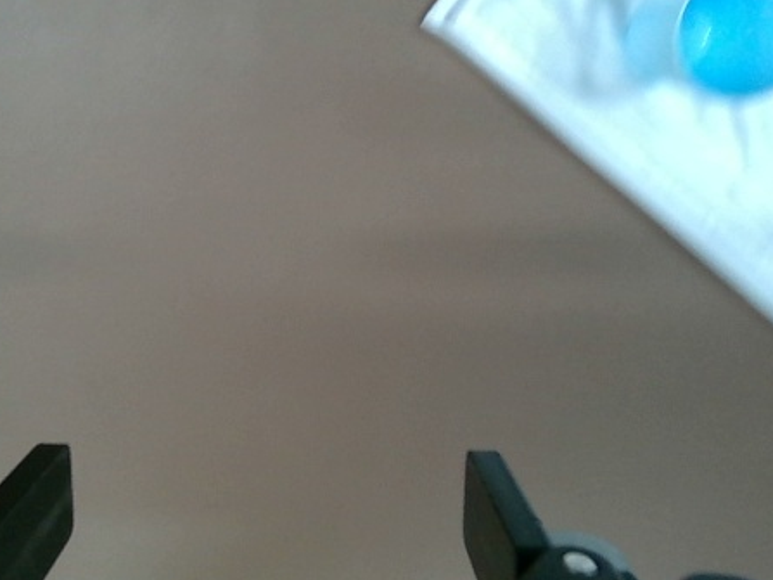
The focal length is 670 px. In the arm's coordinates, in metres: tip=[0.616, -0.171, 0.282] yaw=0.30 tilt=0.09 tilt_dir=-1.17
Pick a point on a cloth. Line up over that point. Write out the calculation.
Cloth: pixel (721, 184)
Where the gripper would land: (291, 241)
Gap right in the picture ≈ 0.289 m
Gap up in the picture ≈ 0.033 m
Picture right, in the arm's axes = (cos(yaw), sin(yaw)) = (cos(0.30), sin(0.30)) = (0.955, 0.296)
Picture up, in the arm's axes = (-sin(yaw), cos(yaw)) = (-0.296, 0.955)
Move = gap right · picture right + gap up · picture up = 0.289 · (0.955, 0.296) + 0.033 · (-0.296, 0.955) = (0.266, 0.117) m
New position = tip + move = (0.616, -0.171) + (0.266, 0.117) = (0.882, -0.054) m
Distance to move = √(0.266² + 0.117²) = 0.291 m
Lined up to begin with (within 0.02 m)? 0.291 ≥ 0.02, so no
